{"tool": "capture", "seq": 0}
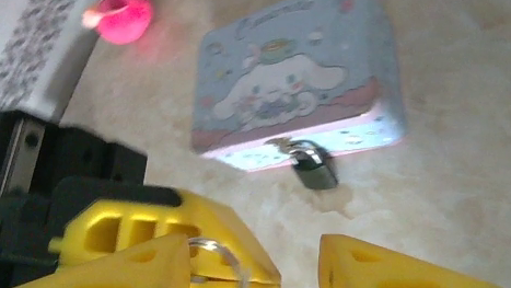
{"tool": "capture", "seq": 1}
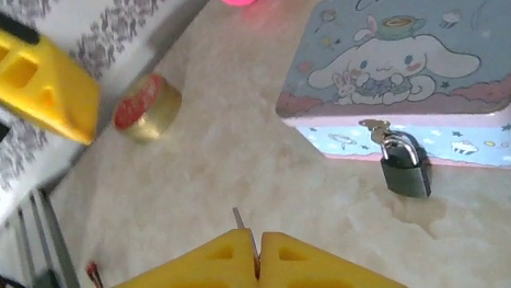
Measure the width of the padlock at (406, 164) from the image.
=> 30 mm
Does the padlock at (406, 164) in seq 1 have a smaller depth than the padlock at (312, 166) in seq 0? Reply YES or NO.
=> YES
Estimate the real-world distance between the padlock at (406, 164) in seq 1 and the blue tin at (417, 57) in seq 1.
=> 76 mm
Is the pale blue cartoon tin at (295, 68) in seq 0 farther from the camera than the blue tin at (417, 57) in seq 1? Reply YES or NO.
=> YES
